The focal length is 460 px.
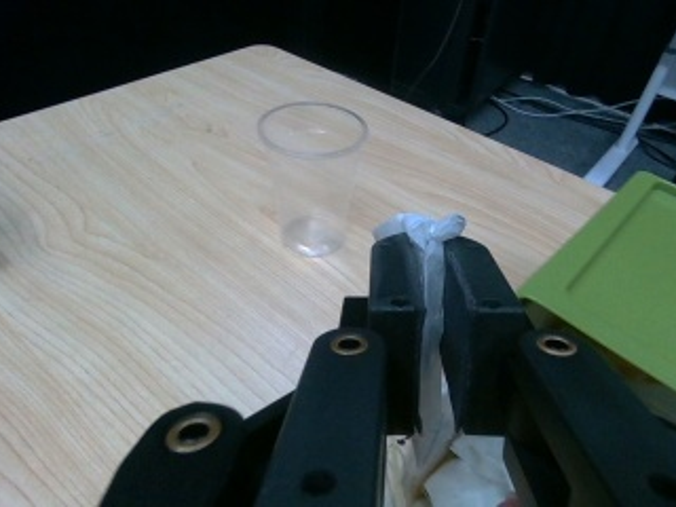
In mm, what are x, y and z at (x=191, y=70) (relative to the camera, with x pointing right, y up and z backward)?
(-175, 220, -568)

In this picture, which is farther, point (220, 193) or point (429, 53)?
point (429, 53)

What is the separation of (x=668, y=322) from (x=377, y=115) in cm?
41.0

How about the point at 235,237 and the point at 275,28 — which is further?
the point at 275,28

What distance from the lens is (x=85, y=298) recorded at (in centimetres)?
31.1

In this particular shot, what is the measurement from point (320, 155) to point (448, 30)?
4.473 feet

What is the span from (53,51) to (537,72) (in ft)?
5.980

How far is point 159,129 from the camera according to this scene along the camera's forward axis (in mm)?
466

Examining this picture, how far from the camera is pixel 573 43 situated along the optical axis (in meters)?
1.828

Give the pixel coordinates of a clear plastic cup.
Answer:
(311, 178)

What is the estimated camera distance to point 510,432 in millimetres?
73

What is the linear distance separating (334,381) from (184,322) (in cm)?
25.5

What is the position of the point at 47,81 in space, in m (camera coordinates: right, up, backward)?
(-0.686, 0.410, -1.151)

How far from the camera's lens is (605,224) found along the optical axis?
18.1cm

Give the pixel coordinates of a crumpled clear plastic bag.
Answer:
[419,229]

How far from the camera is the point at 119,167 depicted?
41.8 cm

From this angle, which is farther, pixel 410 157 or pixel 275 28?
pixel 275 28

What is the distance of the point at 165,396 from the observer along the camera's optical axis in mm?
263

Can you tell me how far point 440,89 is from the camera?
157.3 cm
